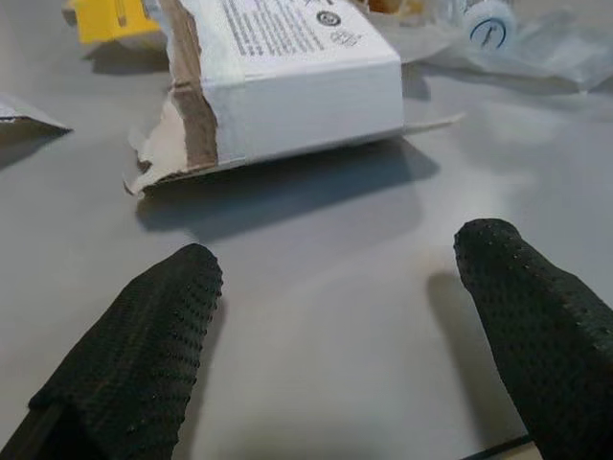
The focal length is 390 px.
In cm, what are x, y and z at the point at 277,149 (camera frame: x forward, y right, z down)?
(12.5, -1.0, -2.7)

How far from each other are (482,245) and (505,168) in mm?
91

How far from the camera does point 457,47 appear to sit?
0.719 ft

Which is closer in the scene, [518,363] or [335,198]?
[518,363]

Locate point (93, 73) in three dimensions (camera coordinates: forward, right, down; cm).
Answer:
(23.5, -13.0, -9.7)

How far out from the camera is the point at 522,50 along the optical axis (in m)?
0.21

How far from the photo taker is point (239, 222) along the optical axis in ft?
0.46

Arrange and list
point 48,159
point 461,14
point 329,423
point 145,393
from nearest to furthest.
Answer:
point 145,393, point 329,423, point 48,159, point 461,14

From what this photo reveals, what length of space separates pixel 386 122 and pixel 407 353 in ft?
0.26

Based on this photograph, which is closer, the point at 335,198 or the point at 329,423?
the point at 329,423

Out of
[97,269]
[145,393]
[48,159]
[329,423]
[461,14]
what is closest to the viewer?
[145,393]

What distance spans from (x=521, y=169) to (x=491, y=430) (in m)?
0.11

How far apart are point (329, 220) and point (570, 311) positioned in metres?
0.09

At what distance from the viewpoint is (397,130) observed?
139mm

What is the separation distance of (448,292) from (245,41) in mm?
99

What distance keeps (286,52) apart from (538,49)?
0.17m

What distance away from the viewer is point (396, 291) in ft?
0.39

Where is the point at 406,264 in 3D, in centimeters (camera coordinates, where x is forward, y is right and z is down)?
(12.7, 3.2, 1.0)

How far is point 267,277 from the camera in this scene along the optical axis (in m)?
0.12

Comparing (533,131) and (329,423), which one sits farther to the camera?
(533,131)

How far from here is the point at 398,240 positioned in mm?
135

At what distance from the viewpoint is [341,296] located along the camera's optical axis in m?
0.12

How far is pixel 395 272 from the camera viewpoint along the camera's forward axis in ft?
0.41
